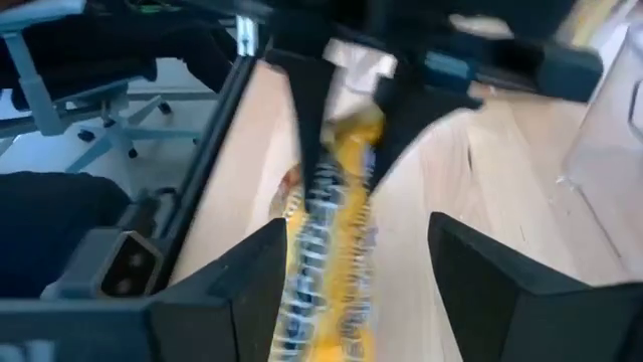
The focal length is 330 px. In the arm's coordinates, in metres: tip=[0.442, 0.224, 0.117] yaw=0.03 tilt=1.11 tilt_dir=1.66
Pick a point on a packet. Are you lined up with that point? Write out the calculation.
Packet: pixel (337, 231)
Where the gripper would land if lowered straight down: (356, 275)
Gap right in the image ~ -0.007 m
Gap up in the image ~ 0.014 m
Image right, in the arm's axes = (cos(yaw), sin(yaw)) = (cos(0.03), sin(0.03)) = (1.000, 0.030)
Image up, in the arm's axes = (-sin(yaw), cos(yaw)) = (-0.030, 1.000)
Move = gap right * image right + gap up * image up = -0.007 * (1.000, 0.030) + 0.014 * (-0.030, 1.000) = (-0.007, 0.014) m
New position = tip + move = (0.442, 0.224) + (-0.007, 0.014) = (0.435, 0.238) m
Length of the move = sqrt((-0.007)**2 + 0.014**2) = 0.016 m
Lined up (within 0.02 m)? 0.016 < 0.02, so yes
